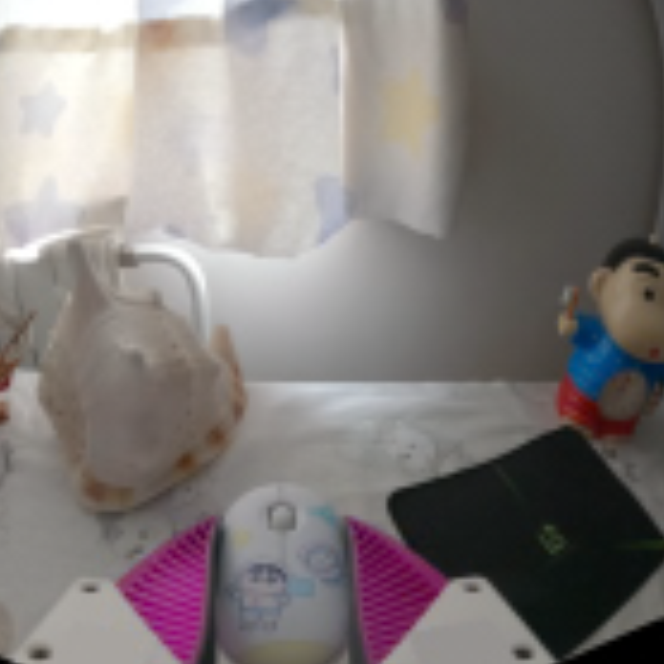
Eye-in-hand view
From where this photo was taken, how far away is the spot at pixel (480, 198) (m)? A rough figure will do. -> 0.59 m, roughly.
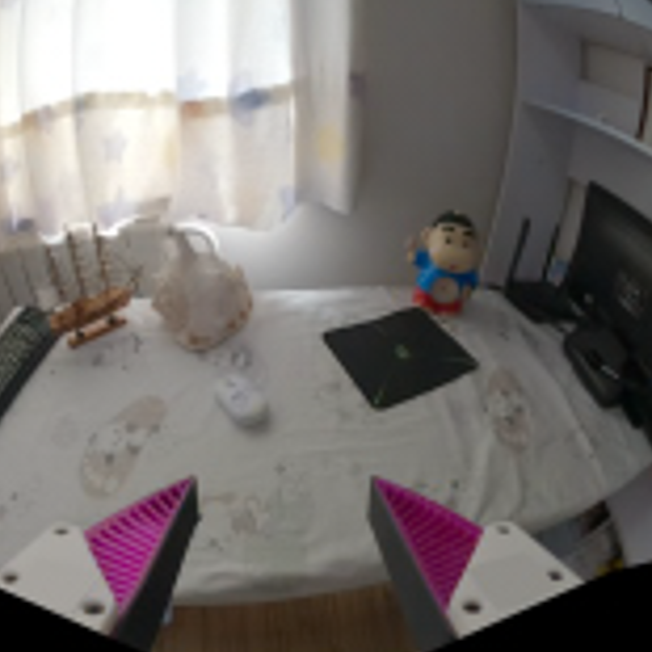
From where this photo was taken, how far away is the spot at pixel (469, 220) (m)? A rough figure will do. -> 0.70 m, roughly.
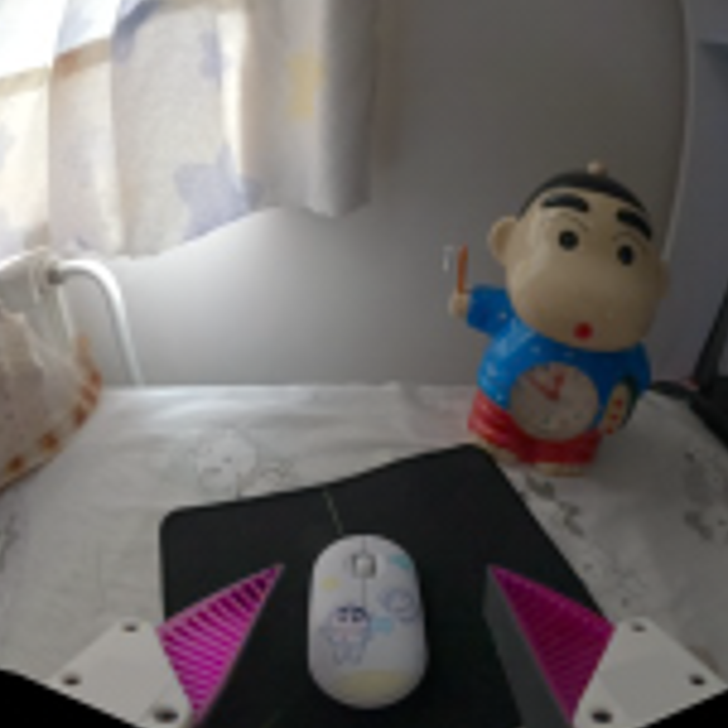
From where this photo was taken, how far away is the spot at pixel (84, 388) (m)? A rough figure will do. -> 0.36 m, roughly.
